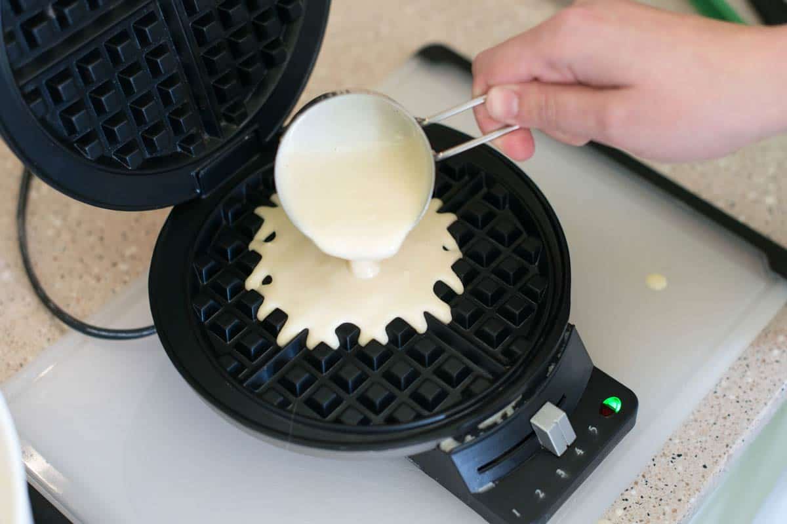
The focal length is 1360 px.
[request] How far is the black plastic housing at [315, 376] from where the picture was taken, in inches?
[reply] It's roughly 24.6 in from the lens.
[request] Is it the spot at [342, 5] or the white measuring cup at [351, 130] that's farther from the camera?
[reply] The spot at [342, 5] is deeper.
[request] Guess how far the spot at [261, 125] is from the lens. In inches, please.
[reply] 26.7 in from the camera.
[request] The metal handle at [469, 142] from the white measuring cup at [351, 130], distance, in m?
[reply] Estimated: 0.057 m.
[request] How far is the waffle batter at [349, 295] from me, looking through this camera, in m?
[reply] About 0.652 m.
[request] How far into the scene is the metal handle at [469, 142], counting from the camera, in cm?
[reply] Approximately 64.7 cm.
